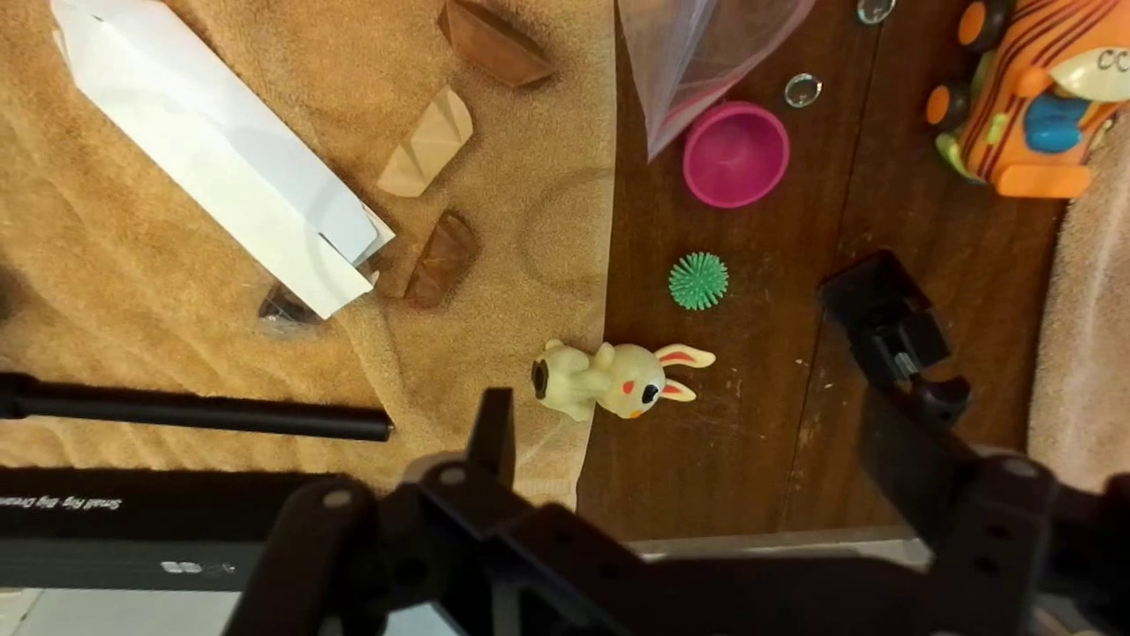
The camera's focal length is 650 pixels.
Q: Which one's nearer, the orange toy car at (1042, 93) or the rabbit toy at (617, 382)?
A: It looks like the orange toy car is nearer.
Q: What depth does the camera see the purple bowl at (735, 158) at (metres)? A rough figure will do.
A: 0.39 m, roughly.
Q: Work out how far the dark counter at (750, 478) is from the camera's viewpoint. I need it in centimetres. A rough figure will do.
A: 60 cm, roughly.
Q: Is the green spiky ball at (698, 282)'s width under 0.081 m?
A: Yes
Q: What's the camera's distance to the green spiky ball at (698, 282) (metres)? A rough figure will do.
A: It's 0.42 m away.
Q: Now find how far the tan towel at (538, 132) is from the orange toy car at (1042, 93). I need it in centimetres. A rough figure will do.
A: Close to 27 cm.
